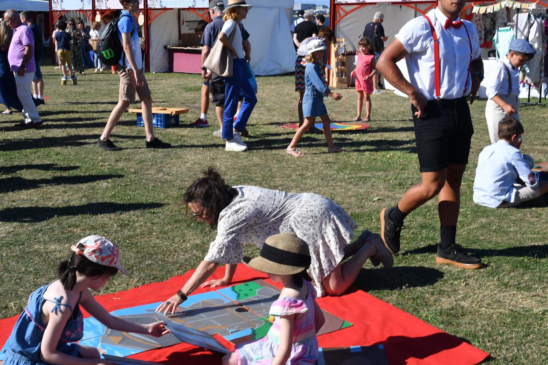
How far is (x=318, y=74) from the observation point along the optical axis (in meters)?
8.52

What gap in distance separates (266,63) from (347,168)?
14274mm

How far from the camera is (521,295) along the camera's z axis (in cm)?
442

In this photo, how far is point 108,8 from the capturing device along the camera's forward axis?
24.0 m

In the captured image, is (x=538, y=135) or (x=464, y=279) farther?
(x=538, y=135)

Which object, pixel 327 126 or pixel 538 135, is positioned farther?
pixel 538 135

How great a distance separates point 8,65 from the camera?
10999mm

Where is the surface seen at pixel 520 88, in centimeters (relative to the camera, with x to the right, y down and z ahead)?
(545, -208, 1474)

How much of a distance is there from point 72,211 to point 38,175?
1.71 m

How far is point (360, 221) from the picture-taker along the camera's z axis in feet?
19.9

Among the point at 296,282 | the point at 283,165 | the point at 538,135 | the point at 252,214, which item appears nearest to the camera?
the point at 296,282

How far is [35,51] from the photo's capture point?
13.4m

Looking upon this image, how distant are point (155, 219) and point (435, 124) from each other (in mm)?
2783

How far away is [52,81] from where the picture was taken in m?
19.4

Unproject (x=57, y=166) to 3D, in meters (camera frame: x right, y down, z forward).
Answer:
(-2.71, -0.21, 8.27)

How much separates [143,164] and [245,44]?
2.79 metres

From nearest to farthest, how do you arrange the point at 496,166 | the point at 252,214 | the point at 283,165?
1. the point at 252,214
2. the point at 496,166
3. the point at 283,165

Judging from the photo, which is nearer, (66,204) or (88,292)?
(88,292)

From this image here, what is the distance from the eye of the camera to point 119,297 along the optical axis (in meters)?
4.44

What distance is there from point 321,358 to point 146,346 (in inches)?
40.4

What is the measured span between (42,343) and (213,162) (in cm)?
538

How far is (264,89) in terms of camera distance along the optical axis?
17495 millimetres

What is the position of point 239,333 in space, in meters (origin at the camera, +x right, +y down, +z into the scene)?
(-0.21, 0.90, 3.96)
